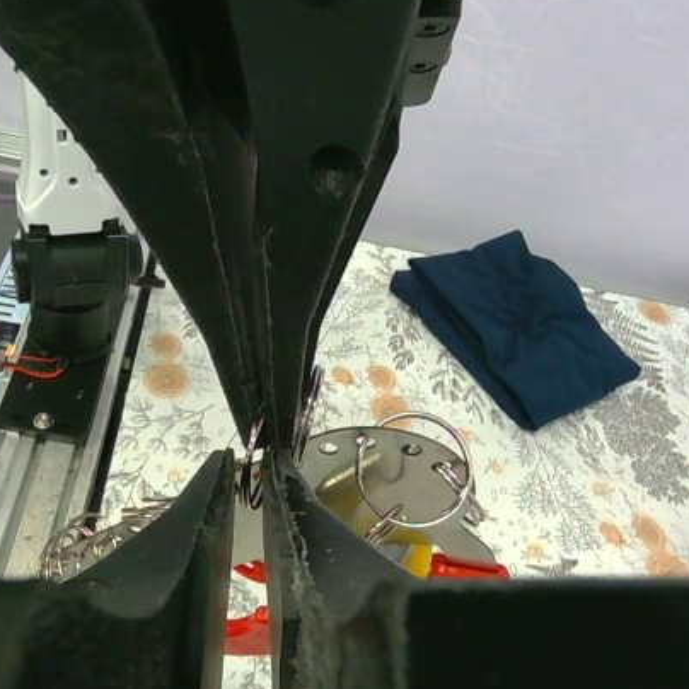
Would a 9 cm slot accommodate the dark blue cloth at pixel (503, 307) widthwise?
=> No.
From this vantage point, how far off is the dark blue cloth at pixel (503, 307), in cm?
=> 67.7
